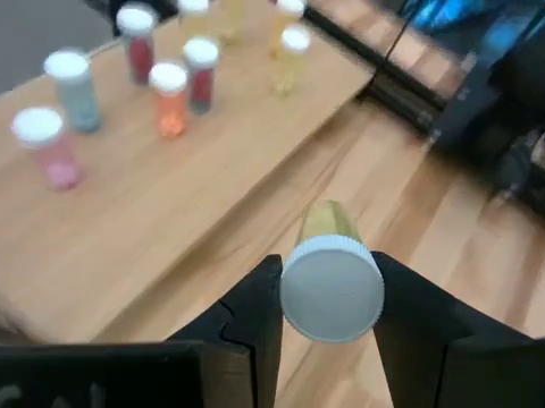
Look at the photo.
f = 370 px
What is the camera-relative position of the bottle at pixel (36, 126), in centimetres, with the axes x right, y down, z forward?

(-15.3, -4.9, 22.1)

